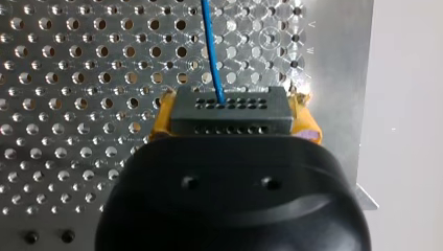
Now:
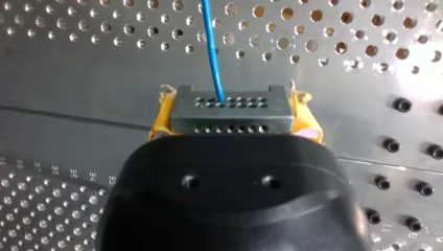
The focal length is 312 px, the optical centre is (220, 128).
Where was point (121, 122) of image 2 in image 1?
out of view
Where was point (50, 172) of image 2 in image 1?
out of view
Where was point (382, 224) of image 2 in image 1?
out of view
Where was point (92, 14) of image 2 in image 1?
out of view
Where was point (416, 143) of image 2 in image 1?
out of view
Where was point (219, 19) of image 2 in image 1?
out of view
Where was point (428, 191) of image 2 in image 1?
out of view
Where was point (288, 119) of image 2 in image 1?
moved
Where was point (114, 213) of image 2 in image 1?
on the gripper
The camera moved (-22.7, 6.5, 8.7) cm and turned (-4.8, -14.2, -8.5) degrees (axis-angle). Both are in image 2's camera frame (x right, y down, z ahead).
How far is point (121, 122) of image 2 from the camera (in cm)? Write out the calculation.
Same point in image 1: out of view, so can't triangulate
Depth by eye ≈ 27.3 cm
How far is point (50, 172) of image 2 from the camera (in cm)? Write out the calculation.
Same point in image 1: out of view, so can't triangulate
Depth by eye ≈ 30.5 cm
